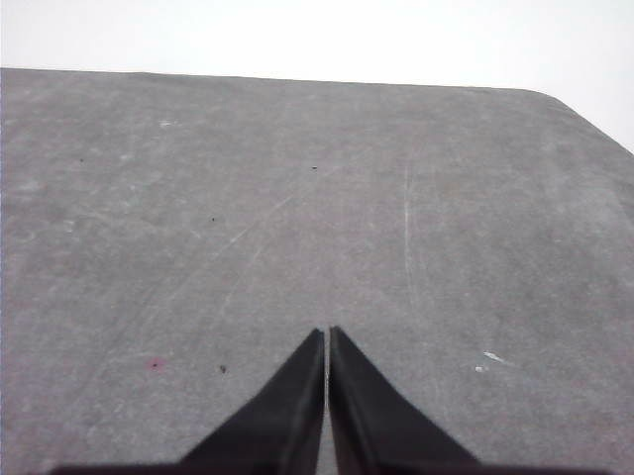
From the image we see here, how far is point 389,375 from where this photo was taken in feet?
0.818

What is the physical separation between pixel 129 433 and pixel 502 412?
0.187 meters

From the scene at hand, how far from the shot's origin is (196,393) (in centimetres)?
23.3

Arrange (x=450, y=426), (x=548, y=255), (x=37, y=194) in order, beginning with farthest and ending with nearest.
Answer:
(x=37, y=194)
(x=548, y=255)
(x=450, y=426)

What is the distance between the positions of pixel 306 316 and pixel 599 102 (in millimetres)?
674

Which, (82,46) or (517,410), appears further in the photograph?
(82,46)

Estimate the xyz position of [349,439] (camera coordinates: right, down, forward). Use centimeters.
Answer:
(0.4, 3.8, 8.4)

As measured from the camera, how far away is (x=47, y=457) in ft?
0.662

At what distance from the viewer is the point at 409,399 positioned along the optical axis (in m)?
0.238

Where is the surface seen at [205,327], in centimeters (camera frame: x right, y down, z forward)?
(-7.2, 5.5, 27.0)

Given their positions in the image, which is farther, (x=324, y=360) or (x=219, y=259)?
(x=219, y=259)

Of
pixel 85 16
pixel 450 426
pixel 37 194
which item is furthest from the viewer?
pixel 85 16

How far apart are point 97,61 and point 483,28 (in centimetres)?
55.4

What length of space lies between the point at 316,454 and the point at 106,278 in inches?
9.64

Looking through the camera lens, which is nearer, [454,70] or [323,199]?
[323,199]

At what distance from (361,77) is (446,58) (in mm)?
128

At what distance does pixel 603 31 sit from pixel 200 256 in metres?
0.669

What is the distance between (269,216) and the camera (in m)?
0.372

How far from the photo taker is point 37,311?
0.272 meters

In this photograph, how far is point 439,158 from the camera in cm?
48.0

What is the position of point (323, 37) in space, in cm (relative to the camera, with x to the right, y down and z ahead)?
(-0.3, -28.4, 64.0)

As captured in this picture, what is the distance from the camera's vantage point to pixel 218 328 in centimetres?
27.0

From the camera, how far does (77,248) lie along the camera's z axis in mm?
323
